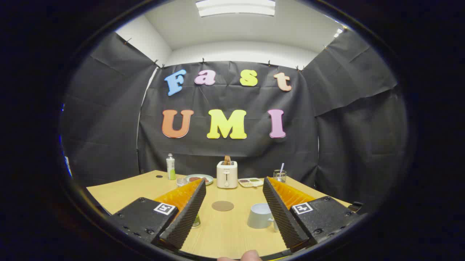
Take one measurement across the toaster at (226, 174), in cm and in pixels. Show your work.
Real span ≈ 11.8 cm
Endpoints: (216, 174), (237, 174)
Apparent span = 237 − 216 = 21 px
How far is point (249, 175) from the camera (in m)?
0.908
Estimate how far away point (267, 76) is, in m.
1.065
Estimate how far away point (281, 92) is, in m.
1.039
